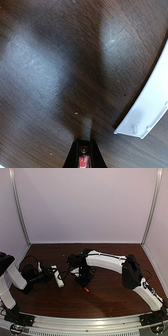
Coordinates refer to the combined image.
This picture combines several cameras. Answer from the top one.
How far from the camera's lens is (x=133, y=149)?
9.8 cm

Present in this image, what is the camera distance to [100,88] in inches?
2.75

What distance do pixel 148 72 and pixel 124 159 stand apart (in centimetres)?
9.8

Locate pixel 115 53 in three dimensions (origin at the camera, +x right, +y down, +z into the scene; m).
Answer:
(0.017, -0.016, 0.061)

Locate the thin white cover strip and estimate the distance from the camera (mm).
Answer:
(163,84), 65 mm

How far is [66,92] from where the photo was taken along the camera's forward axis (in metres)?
0.07

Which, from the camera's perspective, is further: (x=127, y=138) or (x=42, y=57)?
(x=127, y=138)

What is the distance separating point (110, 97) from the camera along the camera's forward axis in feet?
0.24

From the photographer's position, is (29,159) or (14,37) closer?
(14,37)

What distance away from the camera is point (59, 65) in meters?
0.07

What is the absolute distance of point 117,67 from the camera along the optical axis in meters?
0.06

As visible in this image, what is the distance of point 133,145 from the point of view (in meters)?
0.10

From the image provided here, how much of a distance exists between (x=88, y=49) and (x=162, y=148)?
13.3 centimetres

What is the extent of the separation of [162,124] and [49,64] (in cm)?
10.0

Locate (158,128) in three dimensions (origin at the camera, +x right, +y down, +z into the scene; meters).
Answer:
(0.065, 0.039, 0.085)

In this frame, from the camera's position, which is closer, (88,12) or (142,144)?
(88,12)

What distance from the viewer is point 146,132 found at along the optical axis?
8.3 centimetres
